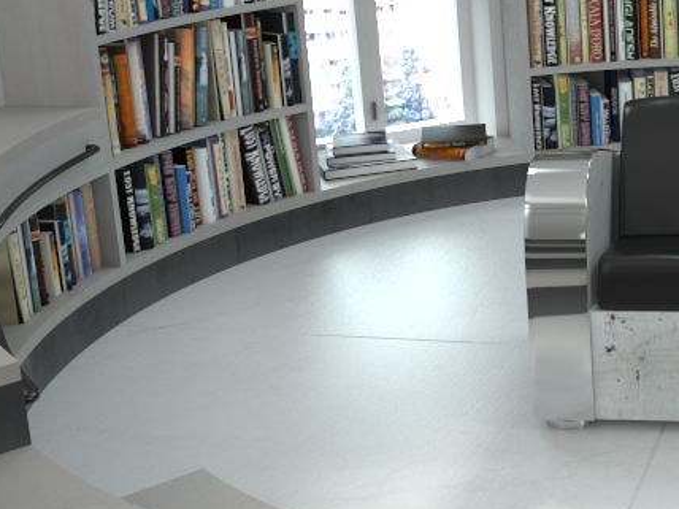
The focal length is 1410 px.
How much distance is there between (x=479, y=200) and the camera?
5.55 metres

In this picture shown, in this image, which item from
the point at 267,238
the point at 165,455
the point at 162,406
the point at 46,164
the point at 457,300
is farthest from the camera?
the point at 267,238

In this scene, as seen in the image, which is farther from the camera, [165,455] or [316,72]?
[316,72]

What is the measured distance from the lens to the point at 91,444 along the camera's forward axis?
3.71 meters

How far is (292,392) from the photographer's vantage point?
3.89 m

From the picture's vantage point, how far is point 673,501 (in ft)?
10.0

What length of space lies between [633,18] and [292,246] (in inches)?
63.0

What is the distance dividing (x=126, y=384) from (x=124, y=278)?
1.94 ft

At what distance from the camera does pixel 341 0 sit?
23.6 m

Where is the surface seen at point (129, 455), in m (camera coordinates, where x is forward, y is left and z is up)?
(3.62, 0.51, -0.49)

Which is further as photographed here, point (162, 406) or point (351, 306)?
point (351, 306)

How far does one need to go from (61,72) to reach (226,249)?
912 millimetres

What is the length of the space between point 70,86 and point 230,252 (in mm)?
898

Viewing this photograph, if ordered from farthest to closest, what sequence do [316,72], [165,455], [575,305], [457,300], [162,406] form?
1. [316,72]
2. [457,300]
3. [162,406]
4. [165,455]
5. [575,305]

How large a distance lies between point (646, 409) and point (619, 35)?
7.97ft

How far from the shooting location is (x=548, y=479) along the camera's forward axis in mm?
3231

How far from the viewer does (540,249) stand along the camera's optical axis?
131 inches

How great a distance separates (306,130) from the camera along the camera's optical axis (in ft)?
17.0

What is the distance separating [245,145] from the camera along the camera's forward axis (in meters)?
5.05

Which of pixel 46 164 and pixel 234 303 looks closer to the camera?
pixel 46 164

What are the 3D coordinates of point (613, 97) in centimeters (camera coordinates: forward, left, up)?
(551, -109, 63)

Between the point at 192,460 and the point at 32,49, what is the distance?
157 cm

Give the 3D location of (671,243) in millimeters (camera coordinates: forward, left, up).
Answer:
(3483, -835, 25)
